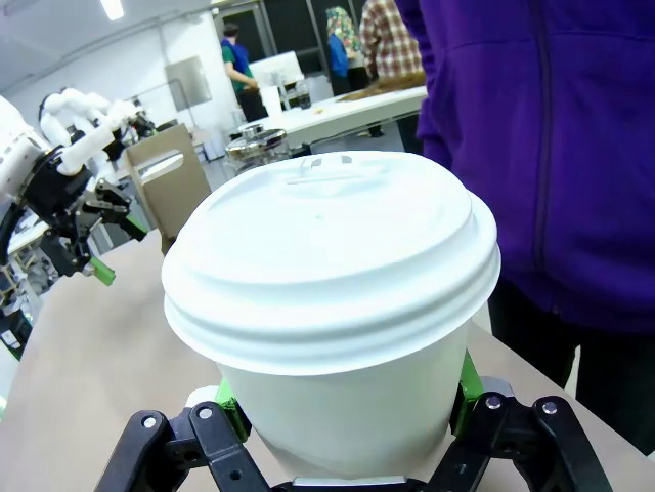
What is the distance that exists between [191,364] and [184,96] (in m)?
5.863

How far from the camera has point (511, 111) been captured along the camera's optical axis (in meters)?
0.252

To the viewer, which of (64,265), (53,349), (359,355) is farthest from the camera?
(53,349)

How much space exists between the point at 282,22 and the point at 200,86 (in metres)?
1.712

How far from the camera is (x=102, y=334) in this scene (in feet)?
1.562

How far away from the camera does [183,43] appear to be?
192.50 inches

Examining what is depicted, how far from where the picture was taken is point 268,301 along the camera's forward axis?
0.069 meters

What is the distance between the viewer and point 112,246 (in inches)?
78.50

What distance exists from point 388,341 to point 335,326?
0.036 ft

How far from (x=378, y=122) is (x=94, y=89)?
16.769 ft

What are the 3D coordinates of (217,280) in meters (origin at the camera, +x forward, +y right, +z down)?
(0.072, -0.022, 0.005)

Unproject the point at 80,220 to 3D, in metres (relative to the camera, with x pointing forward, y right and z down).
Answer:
(0.383, -0.299, -0.040)

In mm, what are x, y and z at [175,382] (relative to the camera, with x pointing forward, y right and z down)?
(358, -160, 136)

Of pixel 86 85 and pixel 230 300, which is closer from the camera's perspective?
pixel 230 300

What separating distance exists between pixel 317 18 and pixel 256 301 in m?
6.481

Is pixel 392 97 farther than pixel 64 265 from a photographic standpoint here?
Yes

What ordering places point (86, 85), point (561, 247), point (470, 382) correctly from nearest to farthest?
point (470, 382)
point (561, 247)
point (86, 85)

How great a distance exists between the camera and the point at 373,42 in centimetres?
212.1

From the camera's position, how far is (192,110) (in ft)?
17.530

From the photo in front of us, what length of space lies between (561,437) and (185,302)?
0.095 m

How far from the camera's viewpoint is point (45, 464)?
27.4 cm

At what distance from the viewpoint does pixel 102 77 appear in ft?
14.859

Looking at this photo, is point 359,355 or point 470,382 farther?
point 470,382
